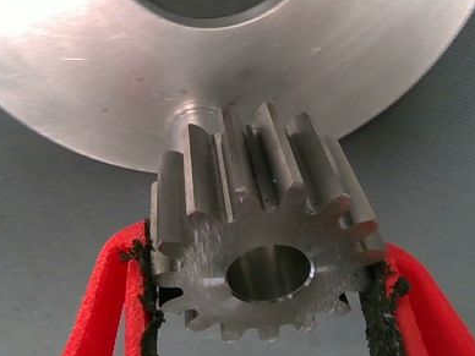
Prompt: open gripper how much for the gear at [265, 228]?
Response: Just about 1.4 inches.

